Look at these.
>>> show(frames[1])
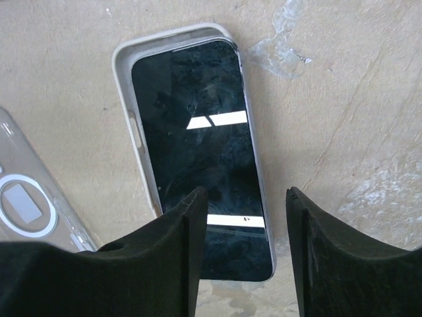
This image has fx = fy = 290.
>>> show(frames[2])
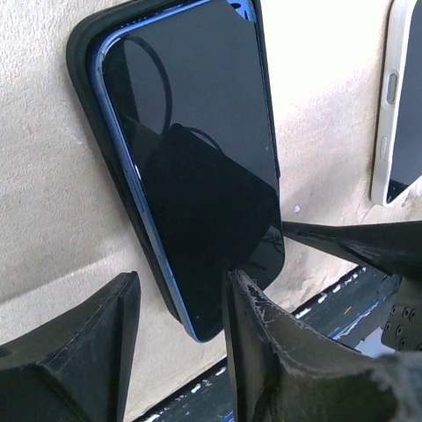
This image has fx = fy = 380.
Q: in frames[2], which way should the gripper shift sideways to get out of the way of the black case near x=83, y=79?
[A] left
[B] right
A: [B] right
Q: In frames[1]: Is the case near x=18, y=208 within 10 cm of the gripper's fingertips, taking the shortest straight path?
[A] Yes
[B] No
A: [B] No
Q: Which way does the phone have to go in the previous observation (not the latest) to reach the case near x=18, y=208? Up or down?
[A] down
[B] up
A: [A] down
